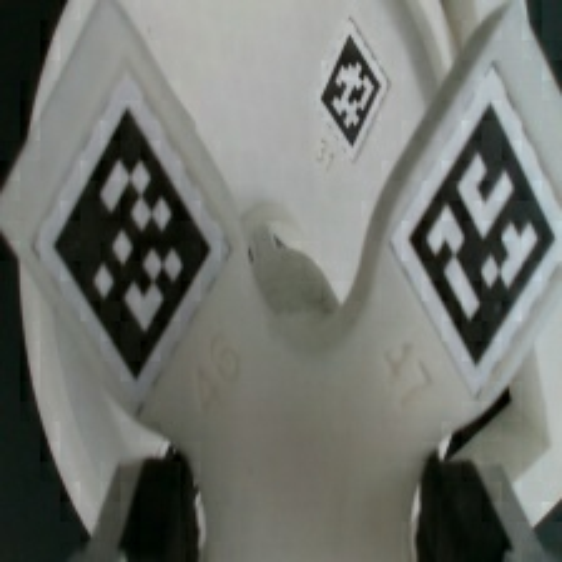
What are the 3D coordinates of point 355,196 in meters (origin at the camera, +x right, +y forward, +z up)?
(0.033, 0.188, 0.021)

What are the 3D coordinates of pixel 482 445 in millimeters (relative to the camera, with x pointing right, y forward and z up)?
(100, 201, -48)

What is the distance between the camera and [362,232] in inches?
7.56

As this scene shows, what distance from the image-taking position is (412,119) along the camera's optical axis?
0.186 m

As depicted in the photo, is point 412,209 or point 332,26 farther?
point 332,26

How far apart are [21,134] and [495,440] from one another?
232 millimetres

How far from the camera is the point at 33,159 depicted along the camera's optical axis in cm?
6.1

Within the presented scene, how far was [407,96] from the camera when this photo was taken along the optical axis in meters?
0.185

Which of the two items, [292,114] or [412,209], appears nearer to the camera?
[412,209]

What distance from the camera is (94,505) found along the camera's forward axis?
0.178 meters

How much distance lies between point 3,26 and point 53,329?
7.1 centimetres

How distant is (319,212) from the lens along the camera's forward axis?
0.187 m

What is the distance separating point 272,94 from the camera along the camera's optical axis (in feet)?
0.575

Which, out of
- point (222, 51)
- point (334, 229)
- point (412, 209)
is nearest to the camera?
point (412, 209)

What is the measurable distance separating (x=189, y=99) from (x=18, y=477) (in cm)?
12.8

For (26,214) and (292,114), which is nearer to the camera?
(26,214)

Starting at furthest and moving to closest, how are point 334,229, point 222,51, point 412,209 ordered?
point 334,229 → point 222,51 → point 412,209

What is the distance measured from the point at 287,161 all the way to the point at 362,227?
0.041 m

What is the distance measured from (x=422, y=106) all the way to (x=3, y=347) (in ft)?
0.653

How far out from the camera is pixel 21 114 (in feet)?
0.532

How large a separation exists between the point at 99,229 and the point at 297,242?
11.2 centimetres

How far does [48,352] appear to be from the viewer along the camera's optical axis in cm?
16.7

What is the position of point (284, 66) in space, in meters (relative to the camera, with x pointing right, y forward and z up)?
(0.000, 0.174, 0.052)
